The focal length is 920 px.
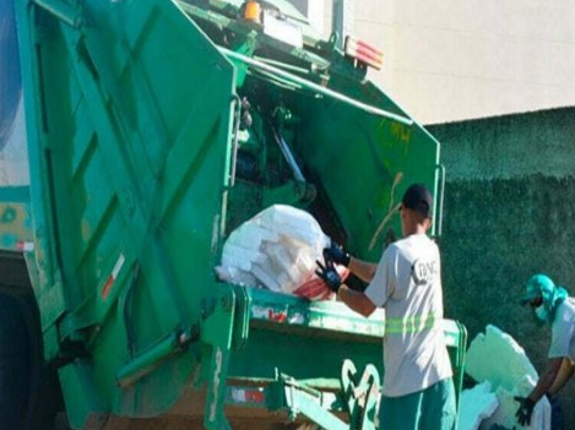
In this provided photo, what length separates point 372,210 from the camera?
16.7ft

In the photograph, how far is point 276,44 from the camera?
4.94 meters

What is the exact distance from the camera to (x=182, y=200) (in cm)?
408

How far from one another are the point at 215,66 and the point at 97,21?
3.59 feet

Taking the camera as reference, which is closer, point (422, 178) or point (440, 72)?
point (422, 178)

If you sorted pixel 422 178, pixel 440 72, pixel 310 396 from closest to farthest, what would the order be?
1. pixel 310 396
2. pixel 422 178
3. pixel 440 72

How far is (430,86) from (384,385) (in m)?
17.8

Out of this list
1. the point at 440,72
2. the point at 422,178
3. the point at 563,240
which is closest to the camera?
the point at 422,178

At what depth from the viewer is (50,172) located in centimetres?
494

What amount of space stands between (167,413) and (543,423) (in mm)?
2507

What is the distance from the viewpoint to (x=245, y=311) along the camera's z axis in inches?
146

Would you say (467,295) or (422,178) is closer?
(422,178)

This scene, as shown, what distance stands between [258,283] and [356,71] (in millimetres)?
1770

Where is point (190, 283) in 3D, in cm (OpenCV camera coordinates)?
(-42, 30, 399)

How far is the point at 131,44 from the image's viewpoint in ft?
14.6

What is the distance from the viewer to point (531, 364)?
6.06 metres

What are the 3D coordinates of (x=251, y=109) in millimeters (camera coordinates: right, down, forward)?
(-196, -581, 5064)

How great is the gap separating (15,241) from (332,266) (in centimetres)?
210

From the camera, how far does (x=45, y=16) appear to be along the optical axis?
5104 millimetres

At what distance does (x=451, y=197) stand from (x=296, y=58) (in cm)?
246

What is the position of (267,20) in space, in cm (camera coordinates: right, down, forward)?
(-10, -102, 480)

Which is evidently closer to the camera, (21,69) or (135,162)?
(135,162)

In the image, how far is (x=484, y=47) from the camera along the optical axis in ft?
71.6
